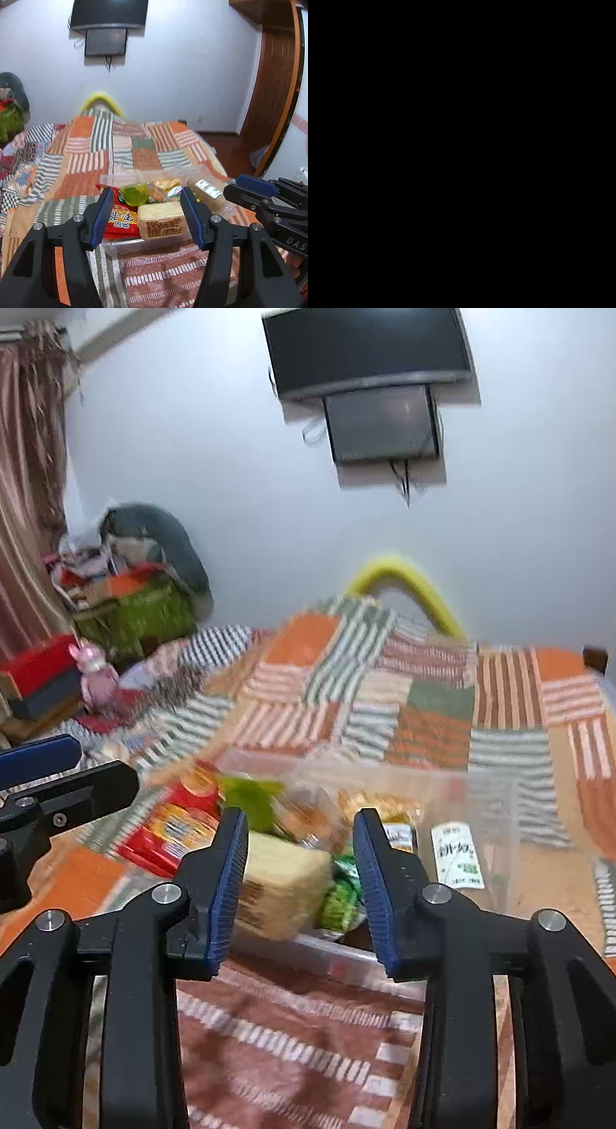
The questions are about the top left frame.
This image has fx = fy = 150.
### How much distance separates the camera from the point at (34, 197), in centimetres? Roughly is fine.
Roughly 32 centimetres.

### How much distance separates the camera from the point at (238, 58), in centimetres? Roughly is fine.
Roughly 140 centimetres.

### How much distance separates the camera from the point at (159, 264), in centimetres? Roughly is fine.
Roughly 21 centimetres.

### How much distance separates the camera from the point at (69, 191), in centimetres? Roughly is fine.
Roughly 34 centimetres.

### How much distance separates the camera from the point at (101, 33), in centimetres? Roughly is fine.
Roughly 91 centimetres.

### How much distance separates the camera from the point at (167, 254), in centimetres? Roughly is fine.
Roughly 23 centimetres.

